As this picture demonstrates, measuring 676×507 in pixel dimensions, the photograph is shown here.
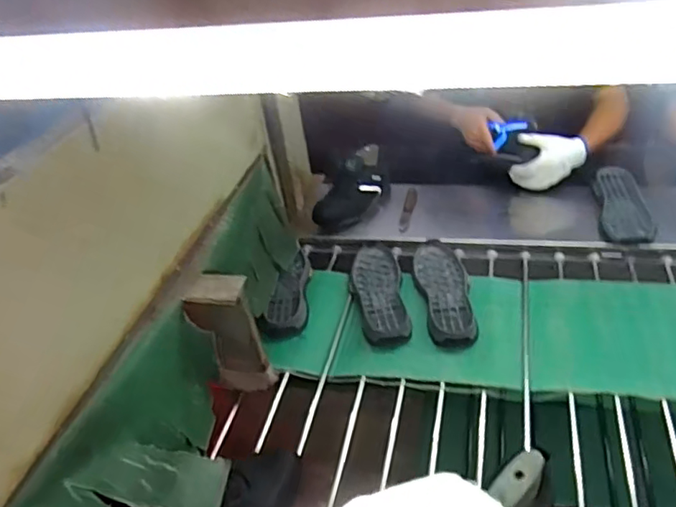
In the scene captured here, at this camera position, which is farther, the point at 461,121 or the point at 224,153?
the point at 461,121

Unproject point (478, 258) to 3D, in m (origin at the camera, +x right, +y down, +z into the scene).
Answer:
(0.304, 0.012, 1.217)

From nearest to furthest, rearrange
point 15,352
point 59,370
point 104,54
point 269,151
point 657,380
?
point 104,54 < point 15,352 < point 59,370 < point 657,380 < point 269,151

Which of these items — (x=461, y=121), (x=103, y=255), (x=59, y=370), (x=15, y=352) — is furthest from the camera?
(x=461, y=121)

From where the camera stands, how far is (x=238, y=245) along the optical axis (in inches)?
42.02

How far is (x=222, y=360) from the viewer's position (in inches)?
36.94

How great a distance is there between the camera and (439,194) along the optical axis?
1413 millimetres

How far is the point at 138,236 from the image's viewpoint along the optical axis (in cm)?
79.6

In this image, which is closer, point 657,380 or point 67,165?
point 67,165

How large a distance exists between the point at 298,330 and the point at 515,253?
0.489 m

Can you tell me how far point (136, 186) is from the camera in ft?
2.619

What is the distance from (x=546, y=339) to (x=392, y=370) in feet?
0.915

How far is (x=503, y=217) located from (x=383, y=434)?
2.272ft

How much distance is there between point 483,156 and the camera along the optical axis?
54.23 inches

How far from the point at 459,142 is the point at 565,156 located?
281mm

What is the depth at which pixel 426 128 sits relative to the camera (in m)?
1.450

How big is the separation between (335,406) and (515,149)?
2.517 ft

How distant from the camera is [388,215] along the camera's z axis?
1.383 metres

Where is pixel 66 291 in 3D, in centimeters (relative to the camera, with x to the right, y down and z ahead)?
(-30.7, 4.4, 66.7)

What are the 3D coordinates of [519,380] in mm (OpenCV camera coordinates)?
(302, 213, 938)

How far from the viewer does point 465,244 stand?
4.062ft

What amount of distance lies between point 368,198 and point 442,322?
16.58 inches

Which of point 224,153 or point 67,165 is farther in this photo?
point 224,153
